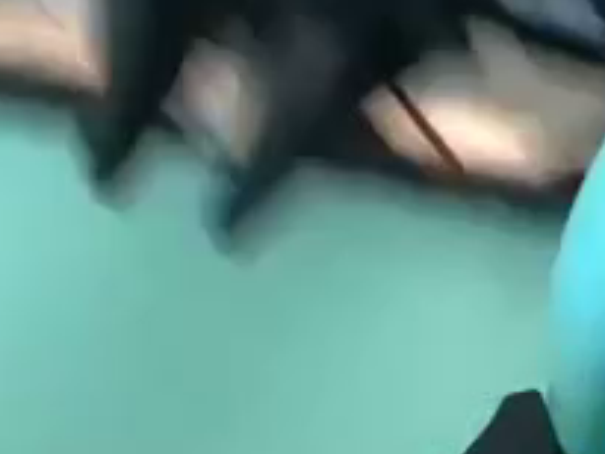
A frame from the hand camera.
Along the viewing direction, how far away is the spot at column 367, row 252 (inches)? 23.3
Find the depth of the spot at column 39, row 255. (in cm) 54.7
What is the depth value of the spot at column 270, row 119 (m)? 0.225
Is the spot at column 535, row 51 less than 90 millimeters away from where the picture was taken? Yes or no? No.
